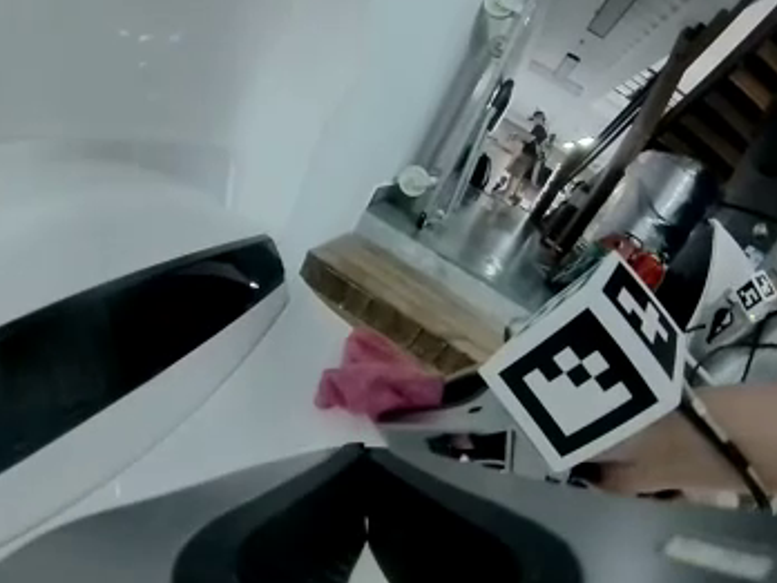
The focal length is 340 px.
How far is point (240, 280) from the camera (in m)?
0.231
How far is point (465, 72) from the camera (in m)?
1.399
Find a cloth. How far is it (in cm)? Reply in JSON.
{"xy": [369, 376], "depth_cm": 24.4}
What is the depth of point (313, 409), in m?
0.250
